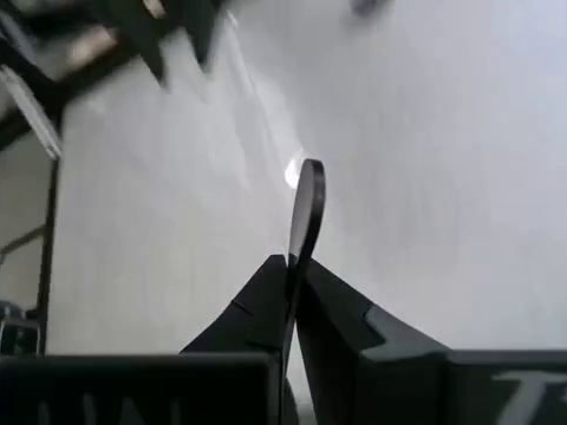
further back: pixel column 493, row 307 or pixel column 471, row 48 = pixel column 471, row 48
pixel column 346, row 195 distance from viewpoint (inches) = 14.0
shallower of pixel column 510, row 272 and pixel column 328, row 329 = pixel column 328, row 329
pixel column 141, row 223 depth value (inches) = 17.7
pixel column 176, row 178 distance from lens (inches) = 18.1
